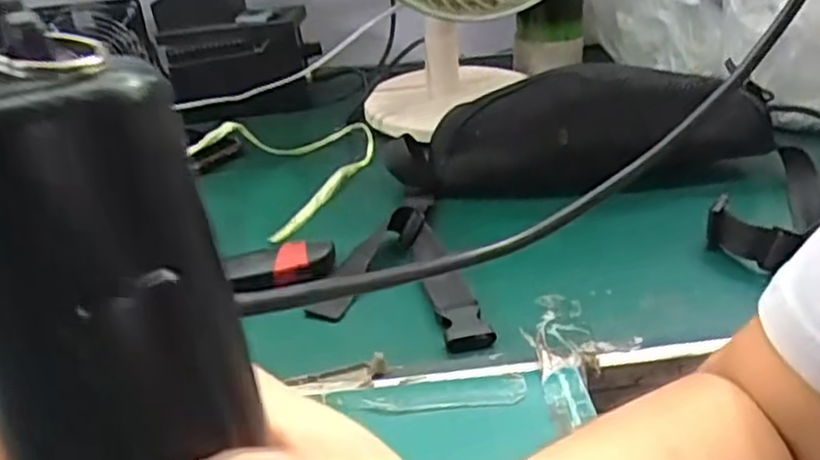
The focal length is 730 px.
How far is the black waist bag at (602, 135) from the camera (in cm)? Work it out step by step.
Edges: (389, 169), (751, 93)
Physical size ≈ 30.9 cm
Apparent size = √((751 - 389)² + (169 - 93)²) = 370 px
Depth = focal length × physical size / apparent size = 730 × 30.9 / 370 = 61.0 cm
